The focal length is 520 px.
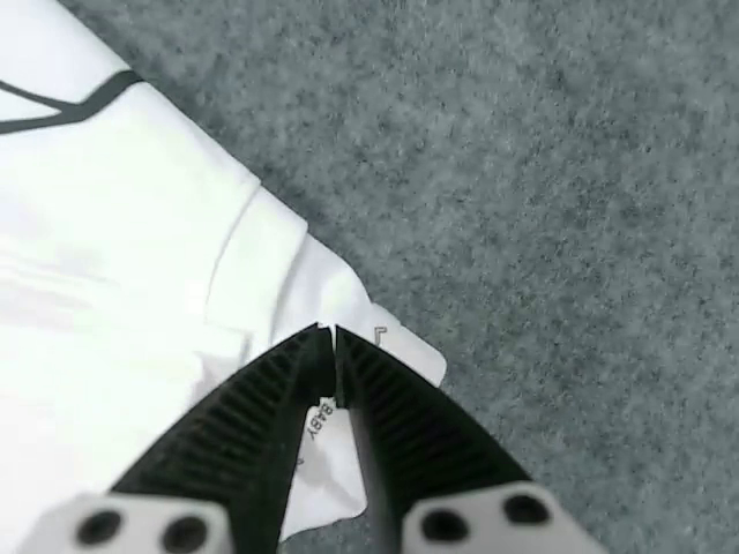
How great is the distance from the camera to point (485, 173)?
174 millimetres

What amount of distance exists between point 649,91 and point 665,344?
3.66 inches

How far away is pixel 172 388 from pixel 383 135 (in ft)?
0.32

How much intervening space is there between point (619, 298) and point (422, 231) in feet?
0.26

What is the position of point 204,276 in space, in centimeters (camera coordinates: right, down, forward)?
(-4.2, 0.1, 13.9)

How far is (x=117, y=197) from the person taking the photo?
0.442ft

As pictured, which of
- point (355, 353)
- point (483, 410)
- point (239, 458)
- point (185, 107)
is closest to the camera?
point (239, 458)

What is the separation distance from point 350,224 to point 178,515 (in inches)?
4.19

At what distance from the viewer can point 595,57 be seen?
0.581 ft

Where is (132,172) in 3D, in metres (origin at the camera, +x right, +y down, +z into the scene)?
(-0.059, -0.025, 0.134)

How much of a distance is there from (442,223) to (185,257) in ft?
0.27

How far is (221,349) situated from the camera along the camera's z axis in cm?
14.3

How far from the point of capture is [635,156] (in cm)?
18.6

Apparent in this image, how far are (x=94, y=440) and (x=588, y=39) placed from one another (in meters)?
0.20

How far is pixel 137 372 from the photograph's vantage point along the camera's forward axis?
0.14m

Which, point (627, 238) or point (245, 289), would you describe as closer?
point (245, 289)

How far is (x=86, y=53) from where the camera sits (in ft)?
0.44

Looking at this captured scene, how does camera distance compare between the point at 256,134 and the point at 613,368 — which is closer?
the point at 256,134

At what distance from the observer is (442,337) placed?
0.18m

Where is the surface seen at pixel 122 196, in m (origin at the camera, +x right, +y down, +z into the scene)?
(-0.061, -0.019, 0.135)

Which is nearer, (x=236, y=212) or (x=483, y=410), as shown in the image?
(x=236, y=212)

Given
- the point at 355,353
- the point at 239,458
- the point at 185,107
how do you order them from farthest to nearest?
the point at 185,107
the point at 355,353
the point at 239,458

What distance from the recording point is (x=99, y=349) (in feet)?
0.46
